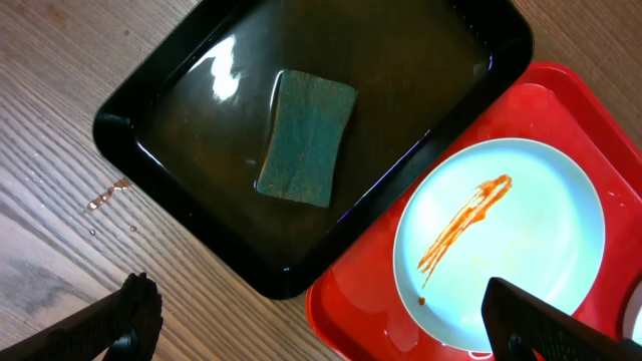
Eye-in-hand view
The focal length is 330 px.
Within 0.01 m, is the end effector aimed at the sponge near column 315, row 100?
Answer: no
